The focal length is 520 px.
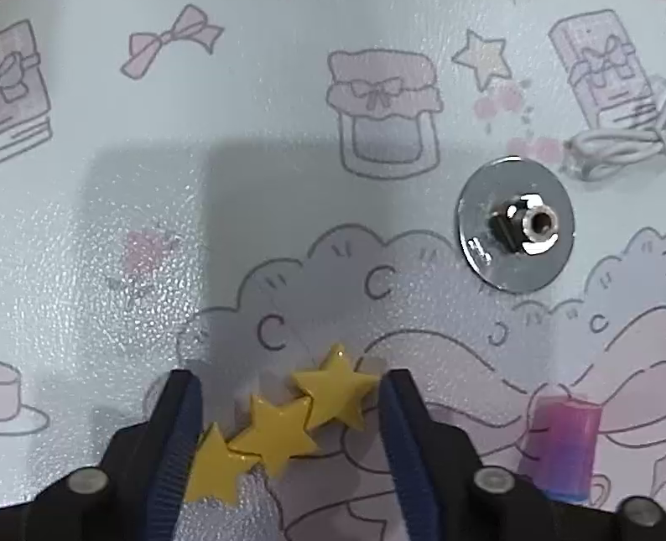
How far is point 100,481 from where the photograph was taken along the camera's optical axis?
67mm

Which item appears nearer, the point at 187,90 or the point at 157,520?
the point at 157,520

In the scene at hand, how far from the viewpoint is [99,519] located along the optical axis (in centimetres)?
6.2

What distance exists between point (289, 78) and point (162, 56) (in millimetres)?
34

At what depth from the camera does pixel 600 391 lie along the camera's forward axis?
139 mm

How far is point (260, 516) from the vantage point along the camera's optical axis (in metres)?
0.125

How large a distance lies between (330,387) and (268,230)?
0.041 metres

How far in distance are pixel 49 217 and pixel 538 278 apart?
13.1cm

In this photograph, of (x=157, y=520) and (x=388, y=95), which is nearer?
(x=157, y=520)

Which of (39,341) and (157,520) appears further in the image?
(39,341)

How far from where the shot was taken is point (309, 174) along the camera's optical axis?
0.416 ft

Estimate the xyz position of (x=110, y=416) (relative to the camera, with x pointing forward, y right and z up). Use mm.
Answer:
(120, -56, -38)

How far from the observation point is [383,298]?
0.129 m

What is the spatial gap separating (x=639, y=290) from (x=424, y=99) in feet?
0.292

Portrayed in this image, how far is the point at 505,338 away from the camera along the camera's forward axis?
0.134 metres

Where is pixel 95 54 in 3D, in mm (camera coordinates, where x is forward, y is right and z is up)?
(119, -63, 58)

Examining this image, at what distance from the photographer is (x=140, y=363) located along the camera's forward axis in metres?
0.121

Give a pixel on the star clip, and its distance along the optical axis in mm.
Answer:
[283, 430], 119 mm
